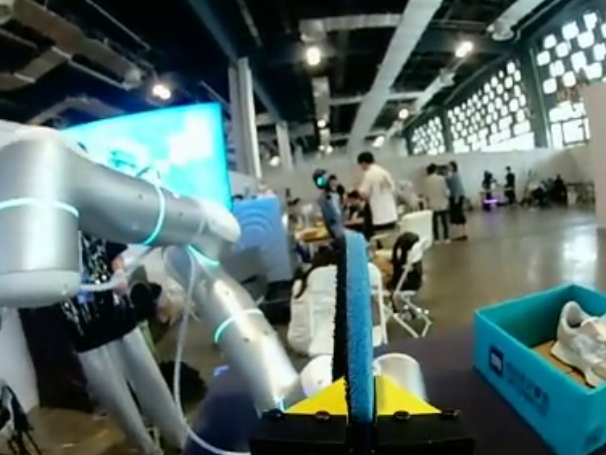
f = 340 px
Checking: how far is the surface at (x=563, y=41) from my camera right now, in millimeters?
It's about 4959 mm away.
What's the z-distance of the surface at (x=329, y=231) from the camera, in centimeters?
Estimated at 359.3 cm.
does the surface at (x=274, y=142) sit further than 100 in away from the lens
yes
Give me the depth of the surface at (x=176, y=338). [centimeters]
350.9 cm, roughly.
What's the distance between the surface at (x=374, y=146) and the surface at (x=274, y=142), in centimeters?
About 233.1 cm.
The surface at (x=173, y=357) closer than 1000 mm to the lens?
no
